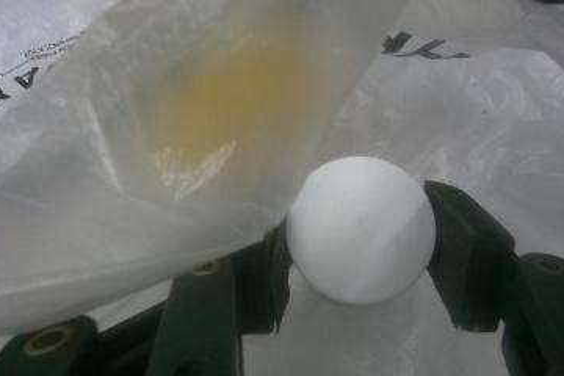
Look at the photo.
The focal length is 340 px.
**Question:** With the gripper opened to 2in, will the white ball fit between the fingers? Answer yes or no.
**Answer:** Yes.

